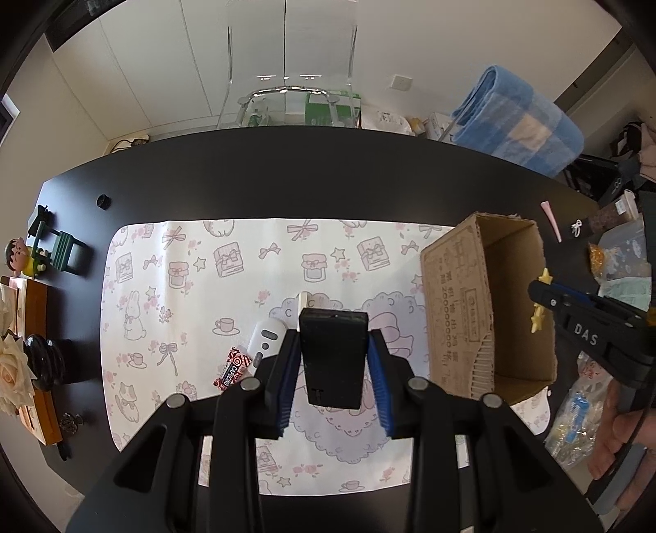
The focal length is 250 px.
1. Depth check: which is nearer the camera, the surface at column 250, row 387 or the surface at column 254, row 322?
The surface at column 250, row 387
2. Is the surface at column 146, row 400 nearer to the camera than the surface at column 530, row 187, or the other way round?
The surface at column 146, row 400
3. Measure the surface at column 151, row 357 to the surface at column 250, row 387, straight line.
12 inches
4. how far away is the surface at column 344, row 193 from the camera in this shot
14 inches
5. How far back from the lens is the surface at column 151, row 357?
10 inches
